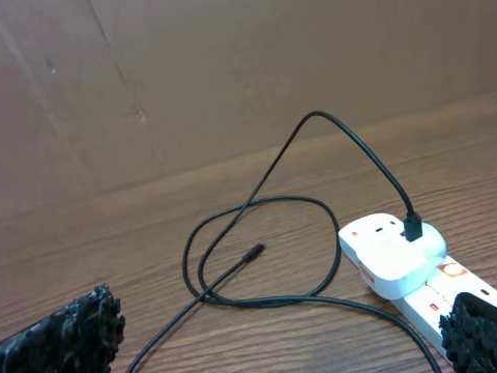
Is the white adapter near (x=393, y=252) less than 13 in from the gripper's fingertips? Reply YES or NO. YES.
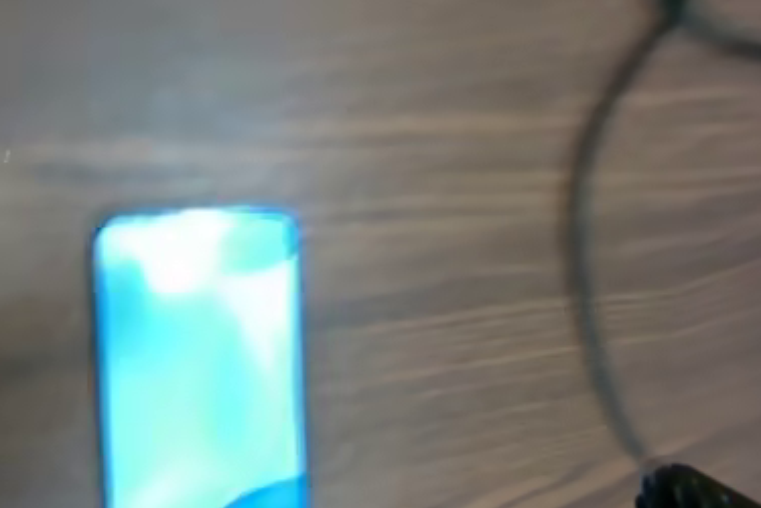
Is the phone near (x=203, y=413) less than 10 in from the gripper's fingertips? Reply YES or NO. YES.
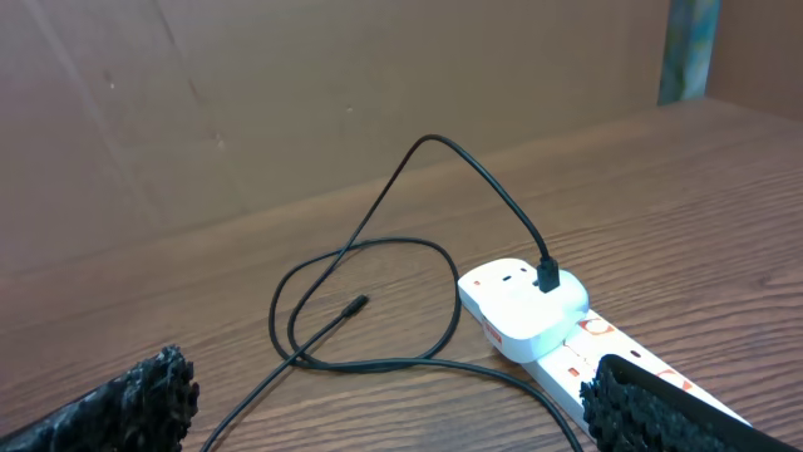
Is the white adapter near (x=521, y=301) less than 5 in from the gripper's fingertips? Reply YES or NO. NO.
